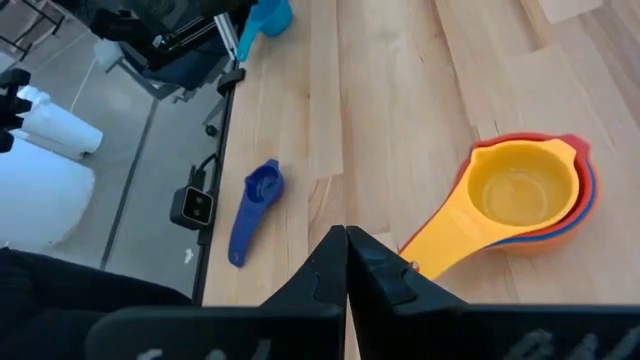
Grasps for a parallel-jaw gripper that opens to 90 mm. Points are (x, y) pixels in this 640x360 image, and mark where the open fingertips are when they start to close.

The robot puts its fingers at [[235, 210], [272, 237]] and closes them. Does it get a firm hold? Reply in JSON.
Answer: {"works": true}

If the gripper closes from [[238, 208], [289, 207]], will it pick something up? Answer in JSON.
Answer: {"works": true}

